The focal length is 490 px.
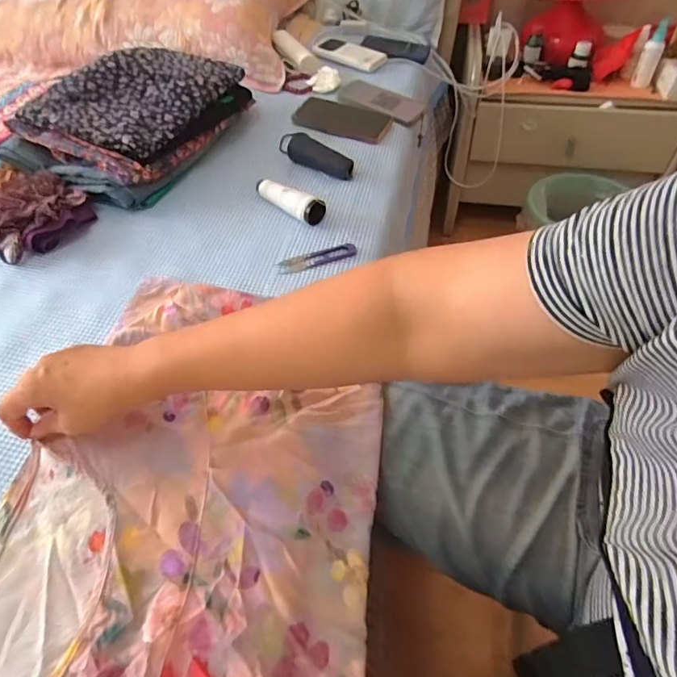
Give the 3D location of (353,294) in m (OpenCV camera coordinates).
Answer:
(0.010, -0.035, 0.349)

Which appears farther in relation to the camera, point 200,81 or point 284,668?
point 200,81

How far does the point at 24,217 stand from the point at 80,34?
54.0cm

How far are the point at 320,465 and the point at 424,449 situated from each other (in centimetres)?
9.6

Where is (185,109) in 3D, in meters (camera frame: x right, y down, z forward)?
(-0.226, -0.342, 0.671)

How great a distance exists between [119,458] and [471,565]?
334mm

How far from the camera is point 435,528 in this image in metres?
0.48

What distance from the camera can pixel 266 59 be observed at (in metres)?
0.85

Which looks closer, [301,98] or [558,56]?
[301,98]

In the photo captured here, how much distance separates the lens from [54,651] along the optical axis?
0.36 meters

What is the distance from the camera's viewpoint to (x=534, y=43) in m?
1.07

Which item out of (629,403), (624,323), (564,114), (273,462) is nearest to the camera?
(624,323)

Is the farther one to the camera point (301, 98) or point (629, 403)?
point (301, 98)

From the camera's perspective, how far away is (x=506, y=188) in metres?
1.22

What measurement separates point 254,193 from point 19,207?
31.1 cm

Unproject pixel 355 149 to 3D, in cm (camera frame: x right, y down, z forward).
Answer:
(2.7, -31.0, 75.7)

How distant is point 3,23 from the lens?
0.89m

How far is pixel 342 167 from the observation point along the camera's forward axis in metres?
0.69

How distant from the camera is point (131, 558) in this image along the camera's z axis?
15.68 inches

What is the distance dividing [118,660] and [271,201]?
1.702 ft

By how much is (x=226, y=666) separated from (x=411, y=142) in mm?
762

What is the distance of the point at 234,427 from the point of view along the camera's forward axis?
1.508ft

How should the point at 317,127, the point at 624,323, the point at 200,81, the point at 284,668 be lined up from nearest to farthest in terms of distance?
the point at 624,323, the point at 284,668, the point at 200,81, the point at 317,127
